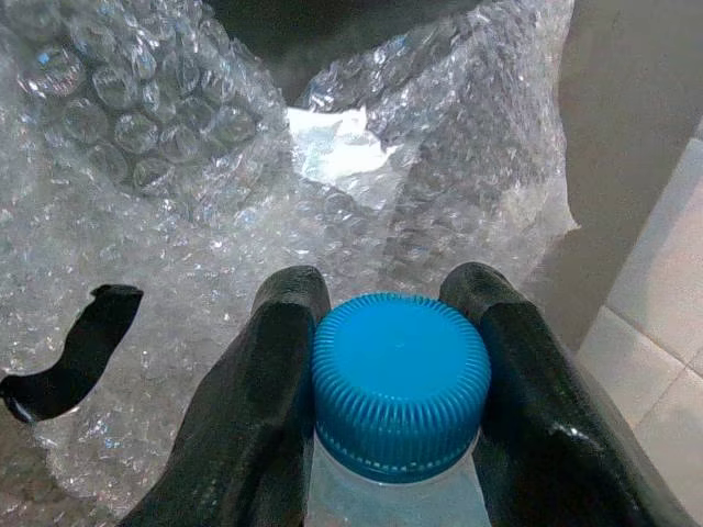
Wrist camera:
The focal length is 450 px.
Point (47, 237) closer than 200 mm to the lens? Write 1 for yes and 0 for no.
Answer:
1
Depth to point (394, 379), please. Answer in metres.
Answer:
Close to 0.065 m.
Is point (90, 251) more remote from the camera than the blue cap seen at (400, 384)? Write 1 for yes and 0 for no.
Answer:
1
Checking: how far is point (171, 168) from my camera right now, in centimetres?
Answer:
12.5 cm, roughly.
